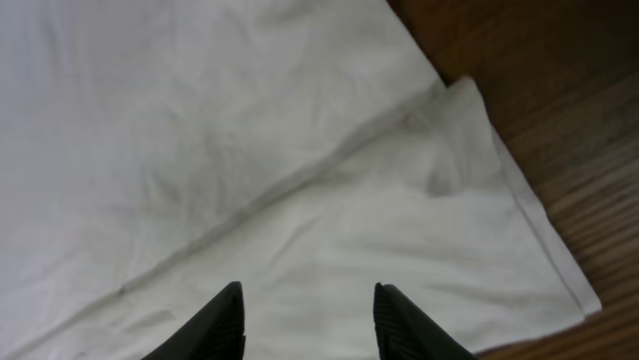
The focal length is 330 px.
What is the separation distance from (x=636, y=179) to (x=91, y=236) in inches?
11.62

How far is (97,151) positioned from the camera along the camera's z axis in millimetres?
190

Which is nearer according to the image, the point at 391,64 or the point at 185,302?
the point at 391,64

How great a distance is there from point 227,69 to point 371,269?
0.129 m

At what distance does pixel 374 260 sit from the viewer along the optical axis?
17.3 cm

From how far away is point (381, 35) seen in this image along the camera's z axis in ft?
0.475

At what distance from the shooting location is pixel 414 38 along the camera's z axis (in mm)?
142

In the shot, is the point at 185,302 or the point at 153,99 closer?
the point at 153,99

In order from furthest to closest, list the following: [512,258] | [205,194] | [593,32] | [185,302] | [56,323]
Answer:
[56,323] → [185,302] → [205,194] → [512,258] → [593,32]

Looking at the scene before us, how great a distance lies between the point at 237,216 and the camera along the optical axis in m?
0.183

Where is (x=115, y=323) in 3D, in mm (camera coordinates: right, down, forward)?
(-140, 101, 223)

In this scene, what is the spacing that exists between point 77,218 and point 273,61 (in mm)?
164

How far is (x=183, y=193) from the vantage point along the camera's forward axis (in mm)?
186

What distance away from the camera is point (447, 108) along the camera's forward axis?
0.483 feet

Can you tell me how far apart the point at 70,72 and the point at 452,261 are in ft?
0.762

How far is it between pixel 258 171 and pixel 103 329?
172 millimetres

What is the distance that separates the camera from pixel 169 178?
0.185 m

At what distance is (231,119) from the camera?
0.169 meters

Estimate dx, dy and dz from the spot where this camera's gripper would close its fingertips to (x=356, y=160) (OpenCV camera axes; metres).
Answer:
(0.020, -0.044, 0.067)

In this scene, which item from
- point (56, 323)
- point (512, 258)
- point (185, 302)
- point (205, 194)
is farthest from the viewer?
point (56, 323)

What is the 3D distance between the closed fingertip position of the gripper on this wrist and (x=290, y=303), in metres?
0.104

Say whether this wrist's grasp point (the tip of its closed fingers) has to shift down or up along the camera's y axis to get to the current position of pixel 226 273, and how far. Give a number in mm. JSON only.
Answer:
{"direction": "down", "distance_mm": 22}

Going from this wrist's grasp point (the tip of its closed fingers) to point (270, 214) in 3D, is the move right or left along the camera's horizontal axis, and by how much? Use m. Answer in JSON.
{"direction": "left", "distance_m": 0.025}

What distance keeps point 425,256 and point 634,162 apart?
0.097 meters

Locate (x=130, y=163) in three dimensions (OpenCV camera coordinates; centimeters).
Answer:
(-10.9, -0.9, 18.8)

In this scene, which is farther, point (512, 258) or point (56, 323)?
point (56, 323)

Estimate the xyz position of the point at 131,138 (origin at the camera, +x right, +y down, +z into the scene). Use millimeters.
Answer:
(-105, -23, 183)
